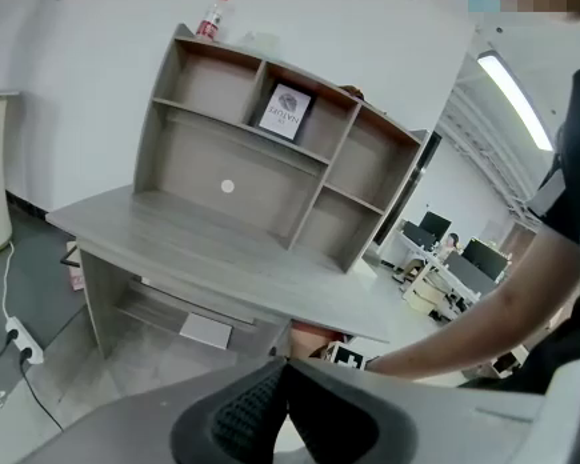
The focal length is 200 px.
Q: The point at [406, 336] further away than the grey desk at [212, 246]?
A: Yep
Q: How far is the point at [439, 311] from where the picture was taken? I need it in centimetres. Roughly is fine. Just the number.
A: 268
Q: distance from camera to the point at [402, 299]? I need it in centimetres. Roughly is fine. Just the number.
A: 267
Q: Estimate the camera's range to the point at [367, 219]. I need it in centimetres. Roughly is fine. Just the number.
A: 79
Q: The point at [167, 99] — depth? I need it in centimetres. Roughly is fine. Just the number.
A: 59
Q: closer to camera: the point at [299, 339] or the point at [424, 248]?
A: point at [299, 339]
